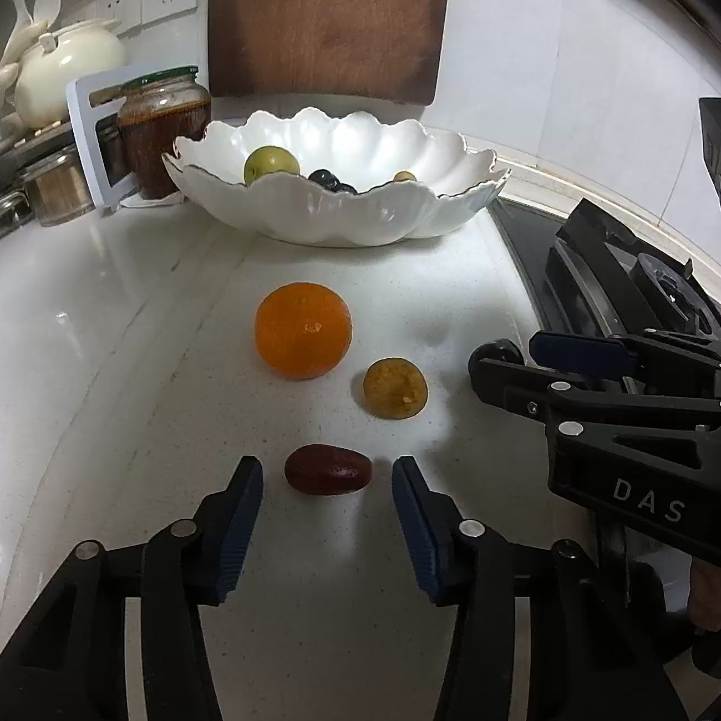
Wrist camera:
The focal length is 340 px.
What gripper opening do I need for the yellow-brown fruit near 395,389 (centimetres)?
2.8 centimetres.

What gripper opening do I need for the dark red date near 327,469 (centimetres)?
1.9 centimetres.

